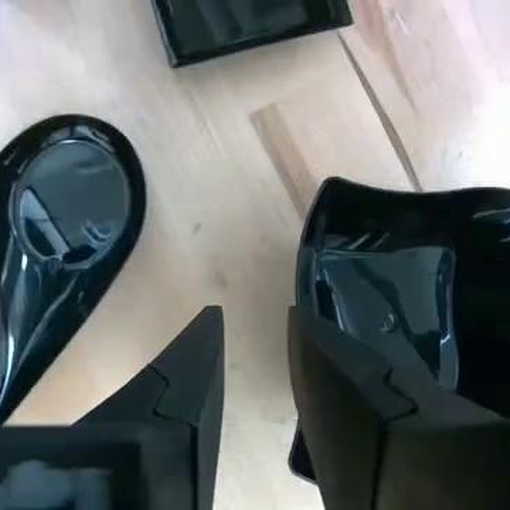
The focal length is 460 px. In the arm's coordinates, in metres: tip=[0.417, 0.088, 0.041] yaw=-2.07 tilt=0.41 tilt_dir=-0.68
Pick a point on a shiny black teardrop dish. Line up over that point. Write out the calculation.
Shiny black teardrop dish: at (55, 241)
Where the gripper would land: (243, 314)
Error right in the image ≈ -0.060 m
Error up in the image ≈ 0.024 m
Image right, in the arm's axes = (cos(yaw), sin(yaw)) = (cos(-2.07), sin(-2.07)) = (-0.479, -0.878)
Image up, in the arm's axes = (-sin(yaw), cos(yaw)) = (0.878, -0.479)
Move = error right × image right + error up × image up = -0.060 × (-0.479, -0.878) + 0.024 × (0.878, -0.479) = (0.050, 0.041) m
Target = tip + move = (0.417, 0.088) + (0.050, 0.041) = (0.467, 0.129) m
Length of the move = √(0.050² + 0.041²) = 0.065 m
Lined up before moving (within 0.02 m)? 0.065 ≥ 0.02, so no
